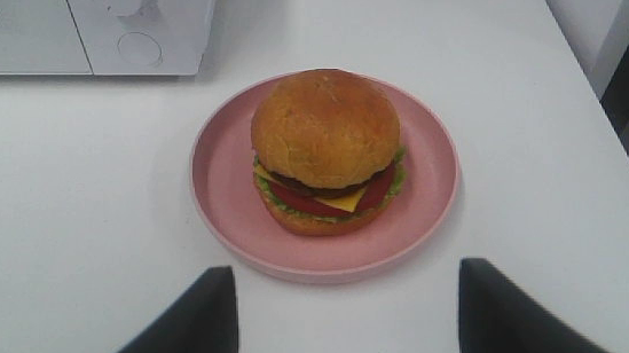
<question>Would lining up on the pink plate at pixel column 429, row 205 mean heading right? Return JSON.</question>
<answer>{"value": true}</answer>
<question>How far in front of the tool tip does the pink plate at pixel column 429, row 205 sit along the tool axis, ignoring sideways offset in centimeters? Roughly is fine. Return JSON.</question>
<answer>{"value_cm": 29}</answer>
